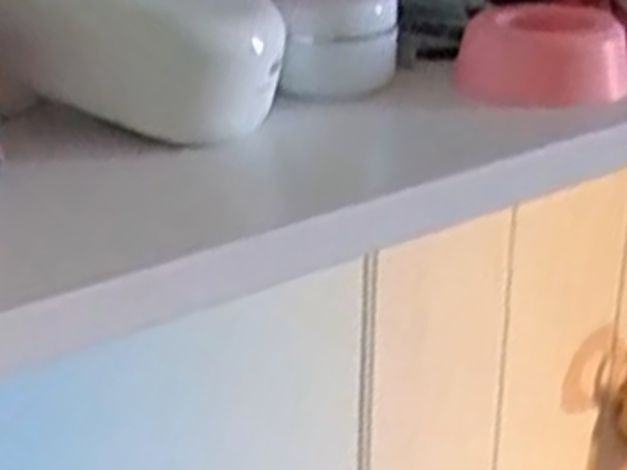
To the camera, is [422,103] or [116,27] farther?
[422,103]

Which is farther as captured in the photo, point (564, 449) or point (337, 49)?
point (564, 449)

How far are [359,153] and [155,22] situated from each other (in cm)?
9.6

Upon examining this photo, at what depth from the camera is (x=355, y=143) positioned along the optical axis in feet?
1.532

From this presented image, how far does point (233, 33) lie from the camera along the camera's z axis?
0.415 meters

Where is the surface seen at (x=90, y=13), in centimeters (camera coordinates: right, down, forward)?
(-7.1, -7.1, 41.7)

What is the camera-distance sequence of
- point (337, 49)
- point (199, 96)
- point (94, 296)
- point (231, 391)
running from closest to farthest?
point (94, 296) → point (199, 96) → point (337, 49) → point (231, 391)

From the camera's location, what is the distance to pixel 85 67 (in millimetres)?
419

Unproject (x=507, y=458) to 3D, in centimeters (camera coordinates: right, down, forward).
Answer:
(13.9, 16.1, 95.0)

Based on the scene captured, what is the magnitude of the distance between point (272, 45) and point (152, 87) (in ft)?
0.140

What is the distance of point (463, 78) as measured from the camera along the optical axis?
48.7 cm

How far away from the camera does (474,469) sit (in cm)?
92.2

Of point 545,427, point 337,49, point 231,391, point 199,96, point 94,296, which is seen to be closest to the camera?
point 94,296

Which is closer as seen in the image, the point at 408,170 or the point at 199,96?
the point at 199,96

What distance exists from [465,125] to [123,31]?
0.414 ft

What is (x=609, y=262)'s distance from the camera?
0.960 metres

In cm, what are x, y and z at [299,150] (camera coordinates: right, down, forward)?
(-0.5, -2.9, 45.5)

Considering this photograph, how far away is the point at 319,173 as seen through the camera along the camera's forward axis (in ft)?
1.506

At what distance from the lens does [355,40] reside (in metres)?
0.465

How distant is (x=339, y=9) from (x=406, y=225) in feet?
0.354

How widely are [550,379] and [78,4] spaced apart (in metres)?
0.635

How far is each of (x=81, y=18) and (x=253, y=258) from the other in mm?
110

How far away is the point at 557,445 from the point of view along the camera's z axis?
3.227 ft
